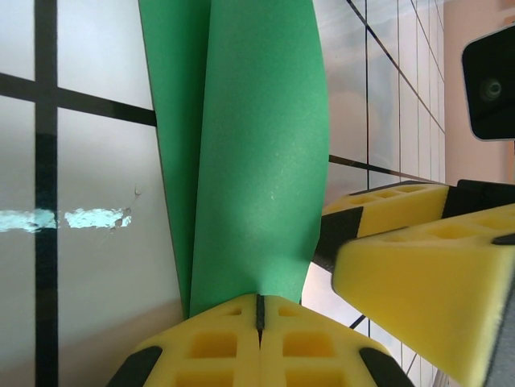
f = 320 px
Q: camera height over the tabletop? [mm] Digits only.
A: 68
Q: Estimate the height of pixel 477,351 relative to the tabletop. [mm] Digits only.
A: 66
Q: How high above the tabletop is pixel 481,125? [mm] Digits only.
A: 66
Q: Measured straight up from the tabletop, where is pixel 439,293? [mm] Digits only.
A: 59
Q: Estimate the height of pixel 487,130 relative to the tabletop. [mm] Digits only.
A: 68
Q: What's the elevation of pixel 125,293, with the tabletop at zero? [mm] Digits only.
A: 0
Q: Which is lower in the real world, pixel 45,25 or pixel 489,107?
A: pixel 45,25
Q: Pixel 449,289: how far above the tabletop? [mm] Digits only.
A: 61
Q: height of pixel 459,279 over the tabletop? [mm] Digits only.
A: 63
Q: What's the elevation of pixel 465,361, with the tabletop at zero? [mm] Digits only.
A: 64
